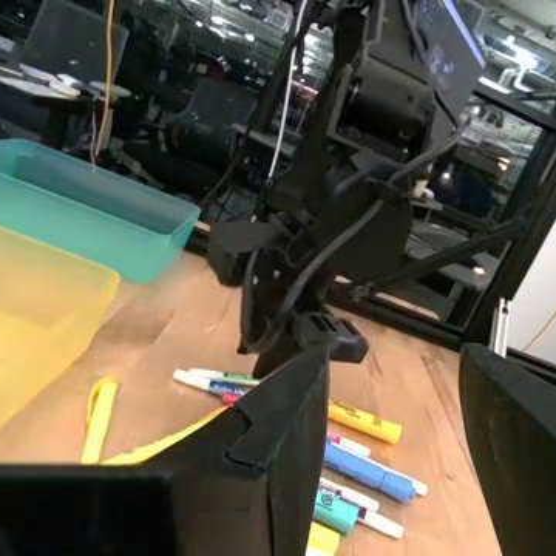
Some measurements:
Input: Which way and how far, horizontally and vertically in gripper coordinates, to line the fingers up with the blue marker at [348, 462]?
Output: 1.3 cm to the left / 21.7 cm down
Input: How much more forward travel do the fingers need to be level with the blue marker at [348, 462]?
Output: 23.1 cm
